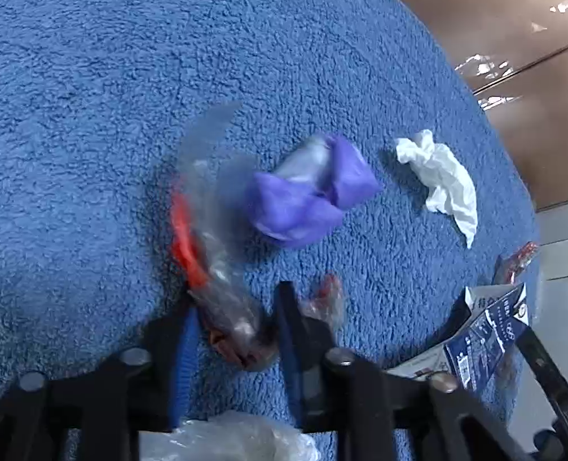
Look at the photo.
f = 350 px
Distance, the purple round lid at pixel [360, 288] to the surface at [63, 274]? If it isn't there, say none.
none
Point to a purple wad, then give the depth in meters. If it isn't there, say none.
[308, 193], 0.13 m
Let me know the depth of the surface at [54, 253].
0.10 m
Give the pixel coordinates of a red strip. If it isn't there, say none.
[183, 232]
